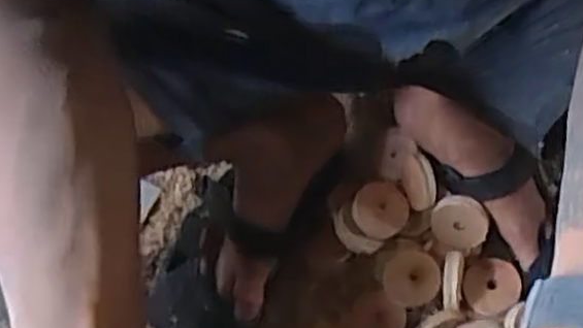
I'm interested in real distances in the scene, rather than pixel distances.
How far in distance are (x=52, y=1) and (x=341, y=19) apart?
166 mm

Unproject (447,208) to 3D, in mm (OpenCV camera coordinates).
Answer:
(142, 41, 673)

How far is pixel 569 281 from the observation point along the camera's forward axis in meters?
0.298

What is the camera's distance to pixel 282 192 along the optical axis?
666 mm

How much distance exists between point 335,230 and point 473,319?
5.86 inches

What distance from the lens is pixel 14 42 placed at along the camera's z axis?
1.249 feet

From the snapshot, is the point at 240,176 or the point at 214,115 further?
the point at 240,176

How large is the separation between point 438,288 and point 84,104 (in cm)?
39.4

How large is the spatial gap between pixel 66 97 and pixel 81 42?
0.108ft

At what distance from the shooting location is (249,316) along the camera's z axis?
70.3 cm

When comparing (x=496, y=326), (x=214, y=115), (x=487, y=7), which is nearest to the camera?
(x=487, y=7)

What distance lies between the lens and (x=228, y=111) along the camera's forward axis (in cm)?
55.1

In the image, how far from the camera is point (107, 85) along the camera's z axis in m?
0.405

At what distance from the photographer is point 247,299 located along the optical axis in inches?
27.18

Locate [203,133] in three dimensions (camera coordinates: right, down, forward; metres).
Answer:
(-0.061, -0.022, 0.541)

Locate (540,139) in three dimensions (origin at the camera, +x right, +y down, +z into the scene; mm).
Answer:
(183, -18, 536)

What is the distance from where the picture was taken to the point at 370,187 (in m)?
0.708

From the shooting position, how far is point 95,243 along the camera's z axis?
1.208 feet

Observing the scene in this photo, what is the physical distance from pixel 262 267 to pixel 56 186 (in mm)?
342

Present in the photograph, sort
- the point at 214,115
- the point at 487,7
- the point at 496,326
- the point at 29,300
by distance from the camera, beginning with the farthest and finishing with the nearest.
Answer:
the point at 496,326, the point at 214,115, the point at 487,7, the point at 29,300

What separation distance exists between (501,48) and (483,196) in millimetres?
179

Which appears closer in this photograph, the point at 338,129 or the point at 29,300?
the point at 29,300

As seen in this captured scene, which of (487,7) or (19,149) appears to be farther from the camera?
(487,7)
